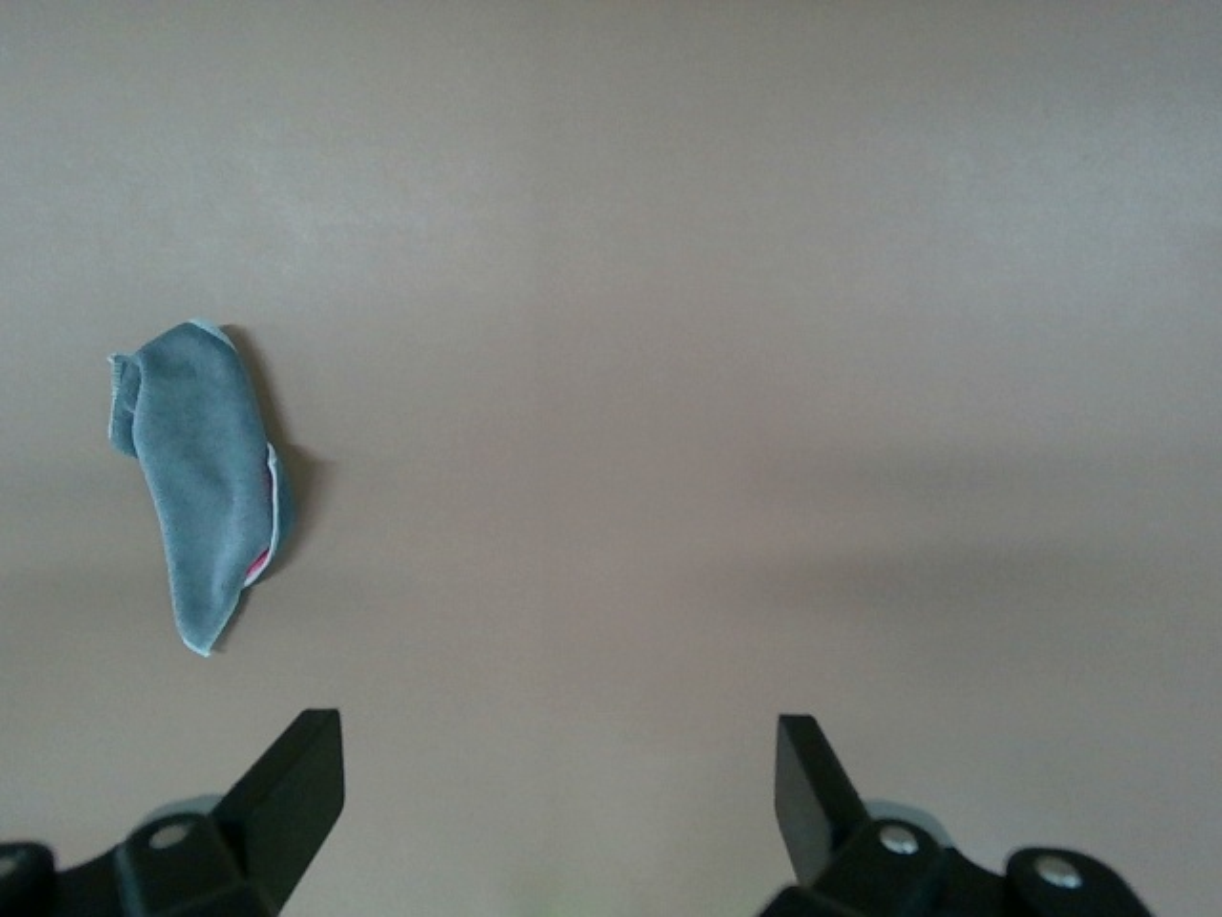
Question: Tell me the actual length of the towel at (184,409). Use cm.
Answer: Around 19.5 cm.

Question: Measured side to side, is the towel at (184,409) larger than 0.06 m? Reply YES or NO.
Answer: YES.

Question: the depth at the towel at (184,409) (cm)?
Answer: Around 52.6 cm.

